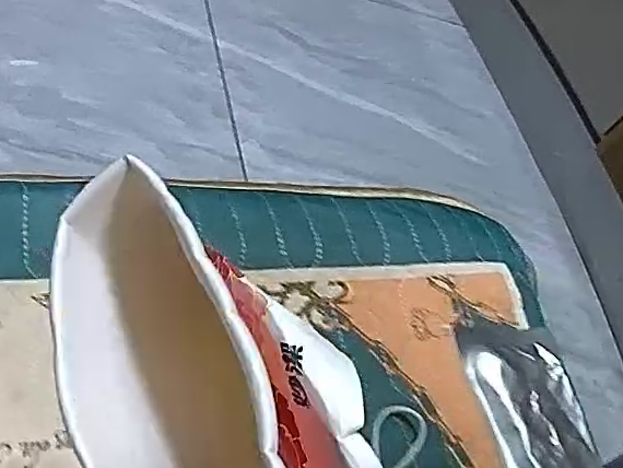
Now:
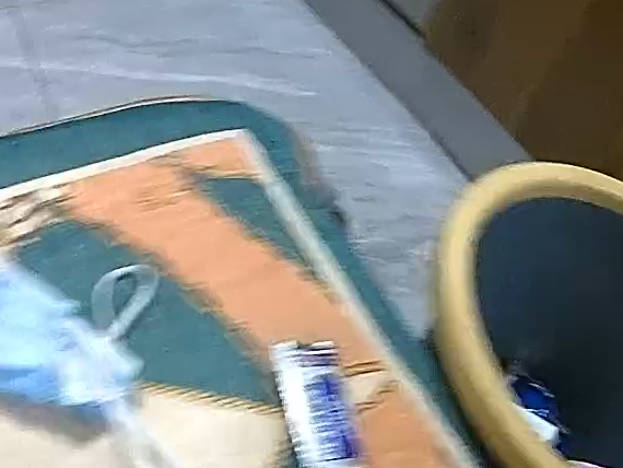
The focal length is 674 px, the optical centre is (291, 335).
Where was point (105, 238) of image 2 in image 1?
[381, 362]
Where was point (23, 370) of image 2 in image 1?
out of view
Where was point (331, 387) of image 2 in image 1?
out of view
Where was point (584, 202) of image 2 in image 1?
out of view
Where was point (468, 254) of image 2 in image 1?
out of view
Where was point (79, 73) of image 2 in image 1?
[259, 65]
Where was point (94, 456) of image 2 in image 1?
out of view
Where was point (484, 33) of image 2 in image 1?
out of view
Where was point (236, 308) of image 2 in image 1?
out of view
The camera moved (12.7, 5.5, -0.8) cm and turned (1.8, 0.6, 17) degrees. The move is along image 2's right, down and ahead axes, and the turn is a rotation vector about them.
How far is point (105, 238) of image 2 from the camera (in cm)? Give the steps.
Same point in image 1: (381, 362)
Lens distortion: too large to triangulate
Depth by eye ~ 30.5 cm
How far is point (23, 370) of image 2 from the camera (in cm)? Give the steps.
Same point in image 1: out of view, so can't triangulate
Depth by eye ~ 23.6 cm
